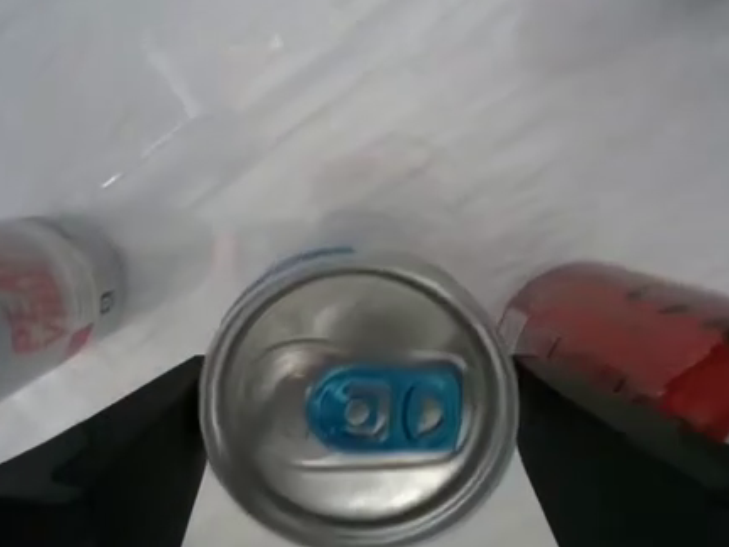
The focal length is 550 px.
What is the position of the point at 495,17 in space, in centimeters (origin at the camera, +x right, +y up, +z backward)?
(4.8, 9.6, -21.2)

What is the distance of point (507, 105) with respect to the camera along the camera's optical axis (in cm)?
21.6

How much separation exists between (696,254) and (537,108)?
0.280ft

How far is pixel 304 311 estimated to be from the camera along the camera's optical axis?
0.296 ft

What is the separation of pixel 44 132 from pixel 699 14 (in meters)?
0.255

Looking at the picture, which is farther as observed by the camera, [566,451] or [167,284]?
[167,284]

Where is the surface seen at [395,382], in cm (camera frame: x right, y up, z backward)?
(0.5, -1.8, -8.9)

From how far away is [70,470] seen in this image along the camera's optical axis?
5.8cm

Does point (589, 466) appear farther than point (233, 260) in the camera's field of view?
No

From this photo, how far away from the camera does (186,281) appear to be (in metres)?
0.222

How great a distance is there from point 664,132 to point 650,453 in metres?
0.186

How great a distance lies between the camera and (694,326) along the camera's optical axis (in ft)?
0.478

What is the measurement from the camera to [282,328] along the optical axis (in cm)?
9.0

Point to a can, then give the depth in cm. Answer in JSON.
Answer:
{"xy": [356, 404], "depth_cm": 8.8}

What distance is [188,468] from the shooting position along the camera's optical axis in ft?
0.278

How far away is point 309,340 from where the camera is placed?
90mm

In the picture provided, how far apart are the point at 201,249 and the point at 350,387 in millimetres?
150

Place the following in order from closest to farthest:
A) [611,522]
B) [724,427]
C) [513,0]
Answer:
[611,522]
[724,427]
[513,0]
